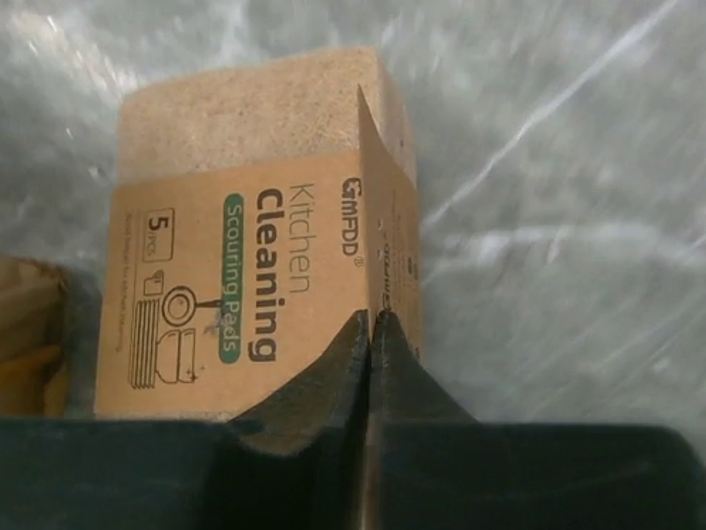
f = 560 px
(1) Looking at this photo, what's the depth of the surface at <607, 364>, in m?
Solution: approximately 0.257 meters
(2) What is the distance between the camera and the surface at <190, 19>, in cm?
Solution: approximately 24.7 centimeters
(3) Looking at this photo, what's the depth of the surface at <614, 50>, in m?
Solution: approximately 0.253 meters
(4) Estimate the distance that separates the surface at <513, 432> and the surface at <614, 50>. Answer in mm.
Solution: approximately 272 millimeters
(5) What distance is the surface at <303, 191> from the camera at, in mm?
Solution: approximately 164 millimeters
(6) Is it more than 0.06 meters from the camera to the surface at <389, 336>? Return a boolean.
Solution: true
